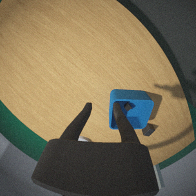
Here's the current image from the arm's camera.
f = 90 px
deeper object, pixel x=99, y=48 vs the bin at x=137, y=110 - the bin at x=137, y=110
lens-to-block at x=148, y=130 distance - 39cm
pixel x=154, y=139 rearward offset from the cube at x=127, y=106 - 14cm
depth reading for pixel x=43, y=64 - 32cm
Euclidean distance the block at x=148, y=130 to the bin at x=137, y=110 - 12cm
